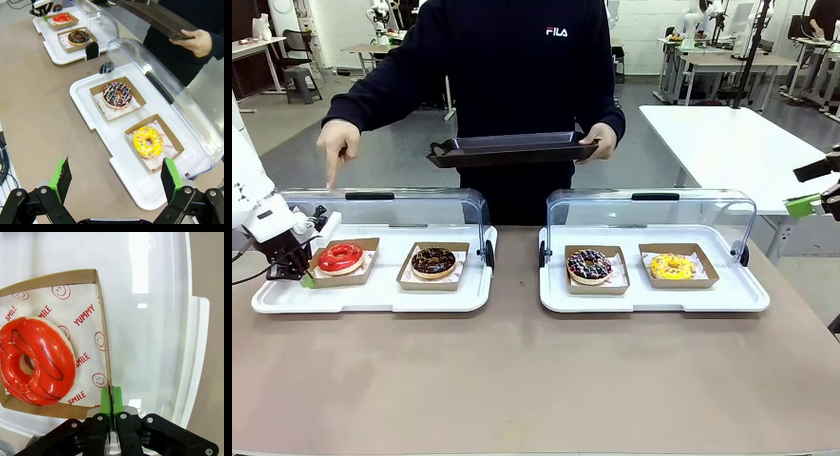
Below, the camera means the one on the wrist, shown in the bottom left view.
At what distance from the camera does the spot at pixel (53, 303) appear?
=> 14.5 cm
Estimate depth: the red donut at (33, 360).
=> 13.8 cm
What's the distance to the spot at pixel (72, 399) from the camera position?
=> 17.1 cm
